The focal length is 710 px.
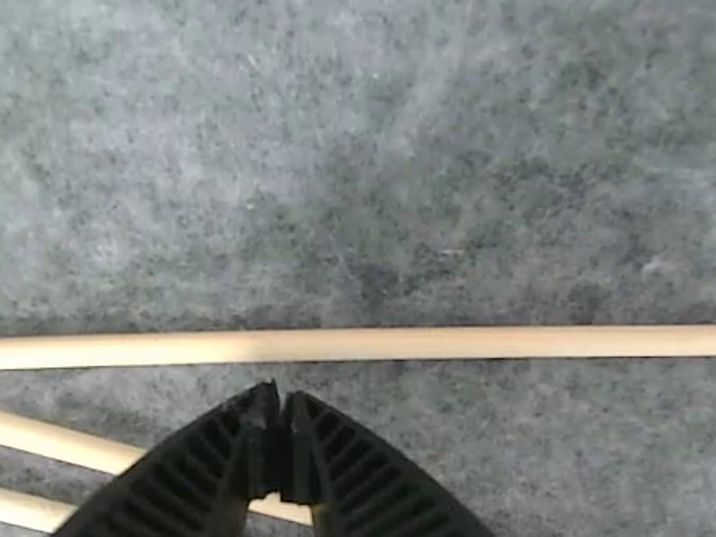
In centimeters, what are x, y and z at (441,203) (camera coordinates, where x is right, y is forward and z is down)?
(1.5, 12.7, -1.1)

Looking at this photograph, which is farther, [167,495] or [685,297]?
[685,297]

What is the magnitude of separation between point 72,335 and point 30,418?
0.058 feet

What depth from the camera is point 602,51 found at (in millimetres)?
124

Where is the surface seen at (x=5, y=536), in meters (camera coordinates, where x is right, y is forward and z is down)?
(-0.067, 0.133, 0.051)

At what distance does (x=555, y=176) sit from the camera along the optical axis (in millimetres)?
127

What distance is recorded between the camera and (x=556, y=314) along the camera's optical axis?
13.1 cm

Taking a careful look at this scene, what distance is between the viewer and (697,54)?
0.12 m

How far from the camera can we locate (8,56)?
121 millimetres

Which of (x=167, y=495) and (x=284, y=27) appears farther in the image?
(x=284, y=27)

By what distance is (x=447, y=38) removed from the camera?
0.403 feet

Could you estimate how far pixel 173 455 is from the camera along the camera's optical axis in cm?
10.2

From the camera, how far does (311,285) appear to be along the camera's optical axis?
12.8cm

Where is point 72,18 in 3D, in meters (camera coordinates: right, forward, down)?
(-0.048, 0.120, -0.042)

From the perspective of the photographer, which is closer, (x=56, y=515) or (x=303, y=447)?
(x=303, y=447)

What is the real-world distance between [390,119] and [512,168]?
0.076 feet

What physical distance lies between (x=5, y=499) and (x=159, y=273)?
2.04 inches

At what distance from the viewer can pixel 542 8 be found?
0.12 meters

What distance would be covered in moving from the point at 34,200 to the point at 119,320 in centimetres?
2.6

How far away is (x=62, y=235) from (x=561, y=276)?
0.293 feet

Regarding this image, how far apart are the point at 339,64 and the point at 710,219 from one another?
2.79 inches
